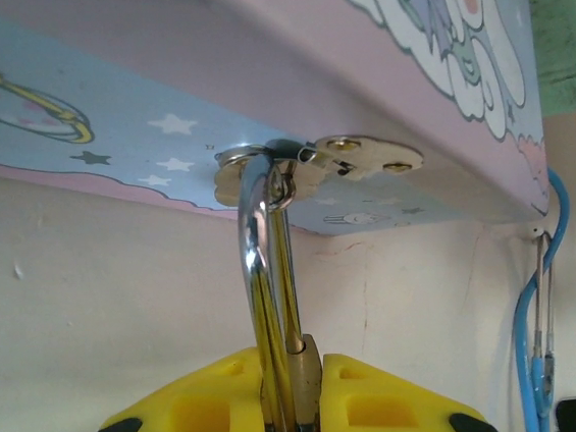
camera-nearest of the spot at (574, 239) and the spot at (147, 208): the spot at (147, 208)
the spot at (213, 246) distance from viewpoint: 11.8 centimetres
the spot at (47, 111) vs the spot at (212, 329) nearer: the spot at (47, 111)
